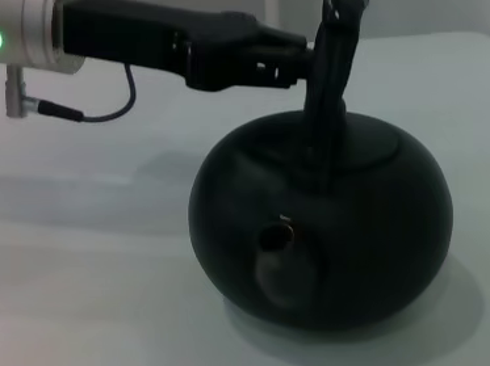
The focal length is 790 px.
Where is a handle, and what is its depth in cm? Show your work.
Position in the image: (334, 55)
Edge pixels: (309, 78), (346, 84)
Size in the image = sqrt((346 - 309)^2 + (84 - 78)^2) = 37 px
True size ≈ 1.5 cm
Distance from the camera = focal length * true size / size in the image = 790 * 1.5 / 37 = 32.0 cm
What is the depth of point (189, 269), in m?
0.417
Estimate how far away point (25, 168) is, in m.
0.505
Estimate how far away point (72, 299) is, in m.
0.395
